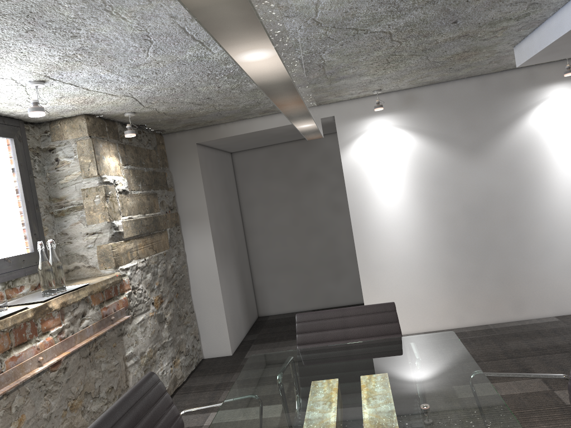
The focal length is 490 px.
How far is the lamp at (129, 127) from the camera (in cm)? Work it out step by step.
Edge pixels: (130, 111), (129, 137)
Physical size ≈ 18.2 cm
Size in pixels = √((130 − 129)² + (137 − 111)²) = 26 px
Depth = focal length × physical size ÷ size in pixels = 490 × 18.2 ÷ 26 = 343.0 cm
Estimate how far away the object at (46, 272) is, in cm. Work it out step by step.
Edge pixels: (40, 240), (49, 297)
Physical size ≈ 30.9 cm
Size in pixels = √((49 − 40)² + (297 − 240)²) = 58 px
Depth = focal length × physical size ÷ size in pixels = 490 × 30.9 ÷ 58 = 261.1 cm
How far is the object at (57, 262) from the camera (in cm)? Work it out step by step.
Edge pixels: (49, 239), (62, 291)
Physical size ≈ 29.9 cm
Size in pixels = √((62 − 49)² + (291 − 239)²) = 54 px
Depth = focal length × physical size ÷ size in pixels = 490 × 29.9 ÷ 54 = 271.3 cm
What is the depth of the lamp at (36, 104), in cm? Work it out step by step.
Edge pixels: (36, 80), (37, 117)
Physical size ≈ 18.2 cm
Size in pixels = √((37 − 36)² + (117 − 80)²) = 37 px
Depth = focal length × physical size ÷ size in pixels = 490 × 18.2 ÷ 37 = 241.0 cm
